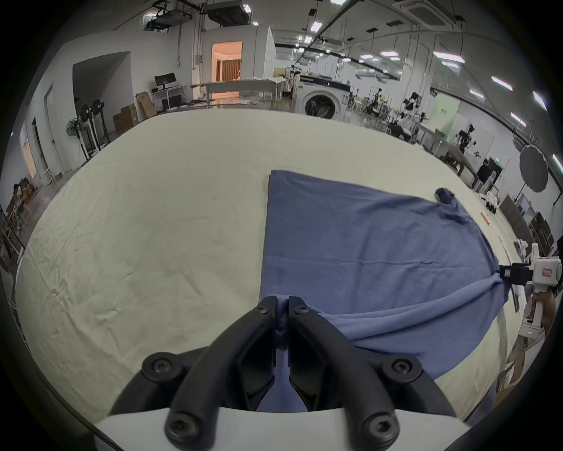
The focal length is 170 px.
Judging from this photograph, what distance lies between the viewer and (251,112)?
0.666 m

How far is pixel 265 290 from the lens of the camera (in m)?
0.158

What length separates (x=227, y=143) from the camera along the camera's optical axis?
1.243 ft

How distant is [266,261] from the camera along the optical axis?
0.178 metres

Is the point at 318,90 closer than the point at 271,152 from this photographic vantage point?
No

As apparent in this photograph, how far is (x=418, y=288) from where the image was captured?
15.9 cm

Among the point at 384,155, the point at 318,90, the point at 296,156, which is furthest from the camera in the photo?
the point at 318,90

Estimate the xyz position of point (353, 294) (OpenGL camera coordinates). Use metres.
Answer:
(0.075, -0.072, -0.154)

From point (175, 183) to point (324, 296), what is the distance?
0.293 meters

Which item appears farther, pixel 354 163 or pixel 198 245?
pixel 354 163

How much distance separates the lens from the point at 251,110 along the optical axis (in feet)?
2.289

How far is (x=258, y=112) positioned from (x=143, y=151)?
0.531 metres

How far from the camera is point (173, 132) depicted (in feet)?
1.446

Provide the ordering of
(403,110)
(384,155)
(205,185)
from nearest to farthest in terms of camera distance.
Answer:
1. (205,185)
2. (384,155)
3. (403,110)

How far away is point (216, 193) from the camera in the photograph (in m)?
0.244

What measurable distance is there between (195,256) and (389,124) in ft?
18.195

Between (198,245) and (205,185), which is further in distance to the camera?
(205,185)

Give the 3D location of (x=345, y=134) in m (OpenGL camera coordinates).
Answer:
(0.250, 0.360, -0.563)

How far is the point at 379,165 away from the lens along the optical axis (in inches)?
15.76

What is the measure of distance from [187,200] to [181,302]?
0.156 m

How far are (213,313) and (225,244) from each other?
8.1 cm

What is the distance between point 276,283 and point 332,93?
79.95 inches

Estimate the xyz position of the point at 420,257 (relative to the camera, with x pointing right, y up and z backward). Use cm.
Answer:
(20.8, -4.8, -19.0)
